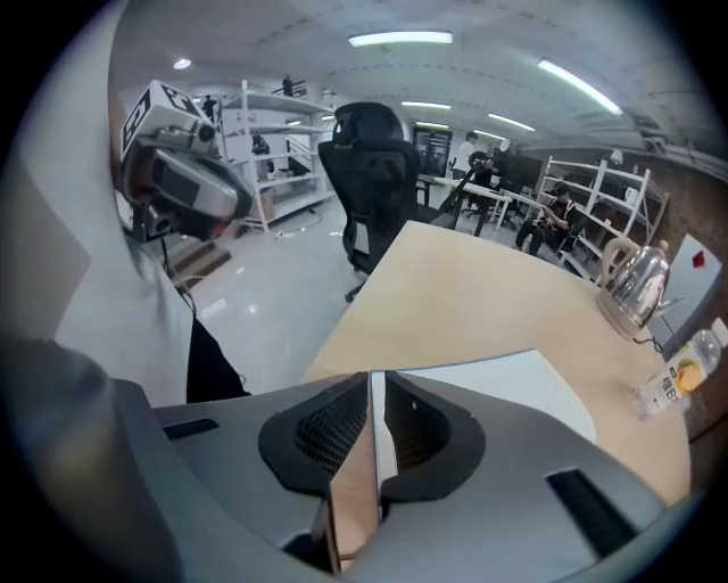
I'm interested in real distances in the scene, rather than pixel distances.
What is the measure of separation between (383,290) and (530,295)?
27.6cm

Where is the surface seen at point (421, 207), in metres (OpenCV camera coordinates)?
(0.486, -0.812, 1.562)

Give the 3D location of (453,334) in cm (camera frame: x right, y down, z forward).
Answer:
(9.5, 5.2, 18.8)

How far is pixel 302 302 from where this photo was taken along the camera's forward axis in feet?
4.20

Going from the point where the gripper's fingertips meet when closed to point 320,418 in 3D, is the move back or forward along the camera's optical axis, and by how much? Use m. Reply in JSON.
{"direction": "back", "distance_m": 0.050}

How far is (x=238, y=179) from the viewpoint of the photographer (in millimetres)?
113

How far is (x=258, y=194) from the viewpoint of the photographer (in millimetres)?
1971

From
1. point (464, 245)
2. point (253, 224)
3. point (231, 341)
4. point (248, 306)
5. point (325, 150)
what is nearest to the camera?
point (464, 245)

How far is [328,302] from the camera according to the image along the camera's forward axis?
129.4cm

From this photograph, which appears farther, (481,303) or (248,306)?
(248,306)

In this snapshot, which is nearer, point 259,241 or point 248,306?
point 248,306

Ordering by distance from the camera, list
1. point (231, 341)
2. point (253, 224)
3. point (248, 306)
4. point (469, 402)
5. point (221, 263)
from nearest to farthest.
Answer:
point (469, 402) → point (231, 341) → point (248, 306) → point (221, 263) → point (253, 224)

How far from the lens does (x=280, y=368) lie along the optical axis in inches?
35.43

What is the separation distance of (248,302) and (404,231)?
4.684ft

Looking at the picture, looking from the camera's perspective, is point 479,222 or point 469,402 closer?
point 469,402

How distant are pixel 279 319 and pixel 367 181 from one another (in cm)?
107.1

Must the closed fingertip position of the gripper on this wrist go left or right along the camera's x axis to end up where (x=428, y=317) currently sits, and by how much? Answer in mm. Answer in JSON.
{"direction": "right", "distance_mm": 77}

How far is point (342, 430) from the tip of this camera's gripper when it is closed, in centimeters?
4.1

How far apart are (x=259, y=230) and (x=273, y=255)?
0.95 metres

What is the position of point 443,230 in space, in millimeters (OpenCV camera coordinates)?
(188, -158, 423)

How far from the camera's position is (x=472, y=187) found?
1.64m

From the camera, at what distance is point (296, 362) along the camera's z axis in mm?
936

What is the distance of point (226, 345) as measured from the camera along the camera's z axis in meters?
0.96

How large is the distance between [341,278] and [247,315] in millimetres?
840

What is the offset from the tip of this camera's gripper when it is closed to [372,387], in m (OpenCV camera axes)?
(0.007, 0.033, 0.034)

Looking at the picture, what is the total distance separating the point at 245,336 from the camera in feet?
3.37

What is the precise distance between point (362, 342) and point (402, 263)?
0.17 m
